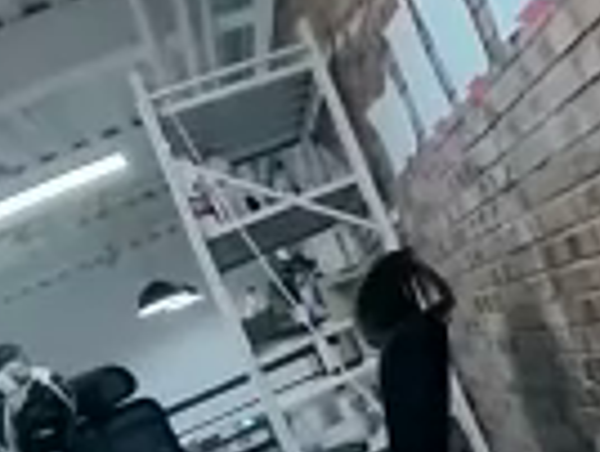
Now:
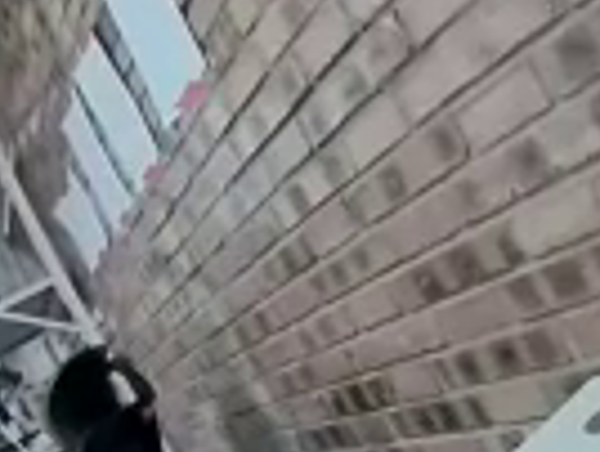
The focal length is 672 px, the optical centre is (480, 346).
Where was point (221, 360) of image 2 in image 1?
[519, 276]
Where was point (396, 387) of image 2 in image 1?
out of view
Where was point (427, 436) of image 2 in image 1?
out of view
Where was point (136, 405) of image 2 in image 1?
[434, 309]
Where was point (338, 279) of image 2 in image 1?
out of view
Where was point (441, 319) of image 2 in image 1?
out of view
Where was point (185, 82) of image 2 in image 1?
out of view
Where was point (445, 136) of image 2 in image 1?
out of view
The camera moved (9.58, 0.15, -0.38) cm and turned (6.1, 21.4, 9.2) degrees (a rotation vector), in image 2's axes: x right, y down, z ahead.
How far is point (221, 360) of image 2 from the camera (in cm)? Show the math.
Match in image 1: (519, 276)
Lens distortion: too large to triangulate
Estimated depth ≈ 142.5 cm
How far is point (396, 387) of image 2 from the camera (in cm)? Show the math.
Match in image 1: out of view, so can't triangulate
Estimated depth ≈ 99.3 cm
